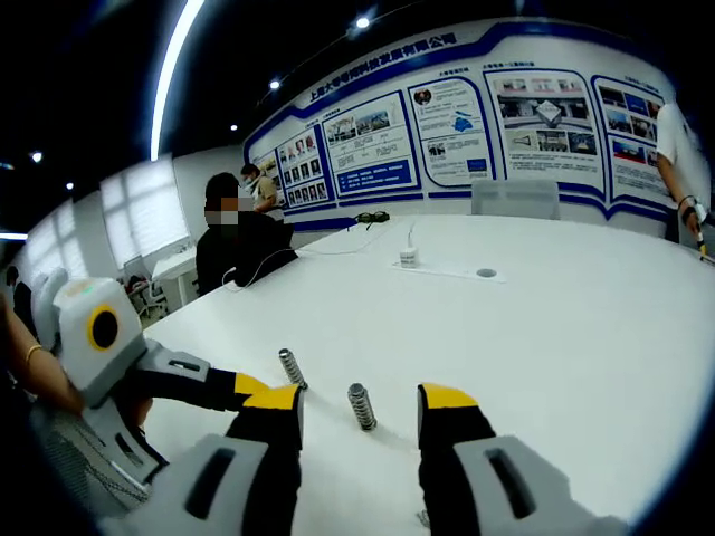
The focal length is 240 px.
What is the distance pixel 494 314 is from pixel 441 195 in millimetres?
2062

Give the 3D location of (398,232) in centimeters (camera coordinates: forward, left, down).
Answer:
(83.8, -13.3, -15.8)

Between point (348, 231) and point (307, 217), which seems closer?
point (348, 231)

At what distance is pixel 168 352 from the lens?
5.08 inches

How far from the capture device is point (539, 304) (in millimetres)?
285

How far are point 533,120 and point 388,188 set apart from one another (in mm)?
1686

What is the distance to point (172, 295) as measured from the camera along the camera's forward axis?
2.037 m

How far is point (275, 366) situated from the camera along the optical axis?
0.287m

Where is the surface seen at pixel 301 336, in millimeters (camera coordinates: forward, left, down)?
(346, 93, 94)

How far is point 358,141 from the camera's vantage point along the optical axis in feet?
7.758

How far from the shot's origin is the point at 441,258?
1.740 ft

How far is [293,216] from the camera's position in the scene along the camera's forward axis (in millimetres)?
3756

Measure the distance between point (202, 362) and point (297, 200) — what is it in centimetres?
370.3

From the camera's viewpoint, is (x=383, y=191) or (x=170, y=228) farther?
(x=170, y=228)

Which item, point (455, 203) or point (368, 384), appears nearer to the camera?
point (368, 384)

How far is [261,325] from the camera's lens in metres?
0.398

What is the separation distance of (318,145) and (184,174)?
2797mm
